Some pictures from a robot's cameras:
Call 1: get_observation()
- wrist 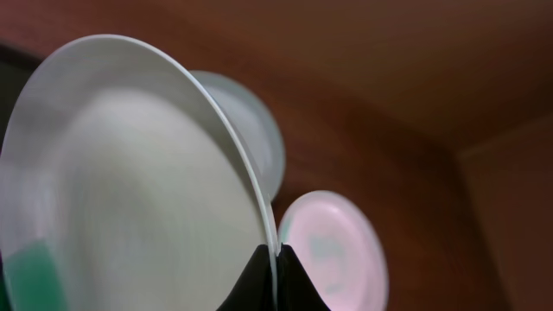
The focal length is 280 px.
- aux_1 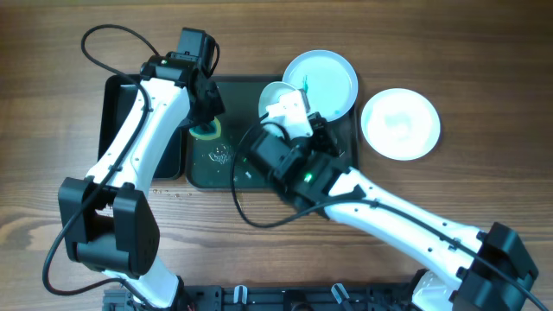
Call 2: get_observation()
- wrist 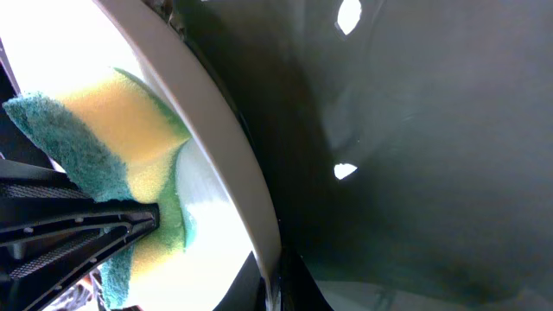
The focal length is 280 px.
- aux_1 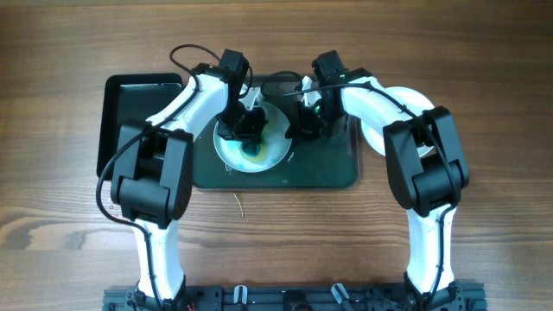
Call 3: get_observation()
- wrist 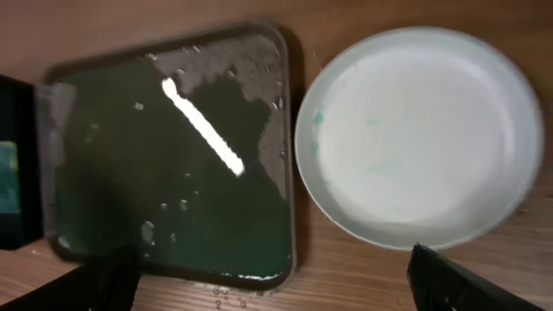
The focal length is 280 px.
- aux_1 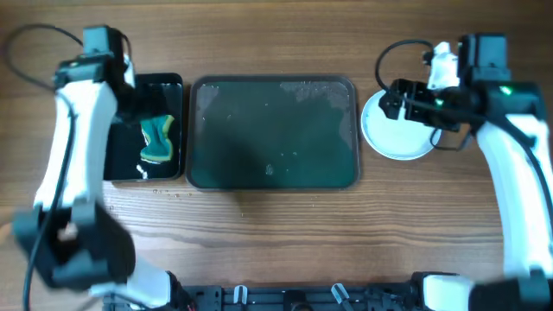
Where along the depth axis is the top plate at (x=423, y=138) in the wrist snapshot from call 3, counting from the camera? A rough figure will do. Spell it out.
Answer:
Twenty-six centimetres.
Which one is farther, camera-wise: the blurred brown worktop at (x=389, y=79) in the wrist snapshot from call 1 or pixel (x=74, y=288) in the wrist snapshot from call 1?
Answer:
The blurred brown worktop at (x=389, y=79) in the wrist snapshot from call 1.
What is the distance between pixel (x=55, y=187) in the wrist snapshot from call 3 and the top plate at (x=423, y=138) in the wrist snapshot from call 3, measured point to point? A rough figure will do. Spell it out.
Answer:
Fifty-two centimetres.
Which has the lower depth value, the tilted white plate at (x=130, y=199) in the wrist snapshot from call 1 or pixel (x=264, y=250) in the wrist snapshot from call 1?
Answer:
Pixel (x=264, y=250) in the wrist snapshot from call 1.
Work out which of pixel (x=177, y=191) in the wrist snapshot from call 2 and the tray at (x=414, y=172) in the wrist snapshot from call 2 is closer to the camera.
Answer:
The tray at (x=414, y=172) in the wrist snapshot from call 2.
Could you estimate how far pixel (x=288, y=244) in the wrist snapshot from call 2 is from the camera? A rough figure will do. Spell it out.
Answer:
Nine centimetres.
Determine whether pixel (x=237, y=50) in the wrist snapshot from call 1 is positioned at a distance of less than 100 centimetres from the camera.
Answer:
Yes.
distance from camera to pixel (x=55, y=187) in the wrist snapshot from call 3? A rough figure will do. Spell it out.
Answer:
Forty-four centimetres.
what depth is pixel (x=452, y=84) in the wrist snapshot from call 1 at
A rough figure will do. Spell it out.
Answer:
Fifty-eight centimetres.
